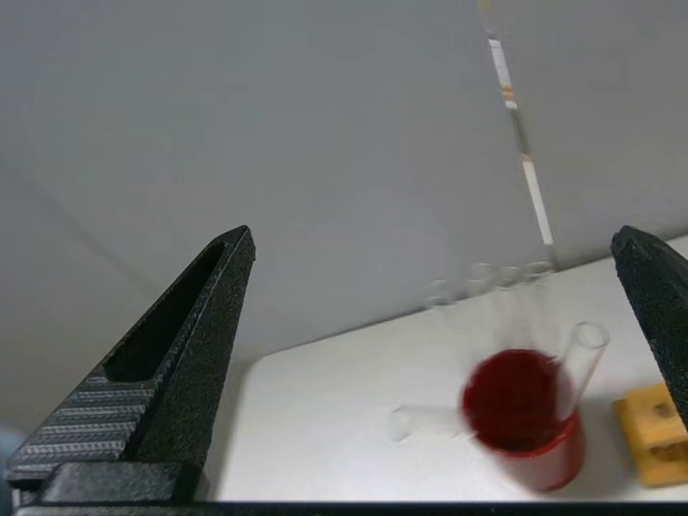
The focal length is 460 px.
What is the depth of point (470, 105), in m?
0.370
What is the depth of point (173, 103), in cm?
35.9
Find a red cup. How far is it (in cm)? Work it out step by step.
Pixel: (517, 425)
Edge pixels: (495, 354), (553, 489)
Size in pixels = sqrt((553 - 495)^2 + (489 - 354)^2) = 147 px
Physical size: about 10.9 cm
Depth = focal length * physical size / size in pixels = 460 * 10.9 / 147 = 34.1 cm
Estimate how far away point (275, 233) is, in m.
0.455
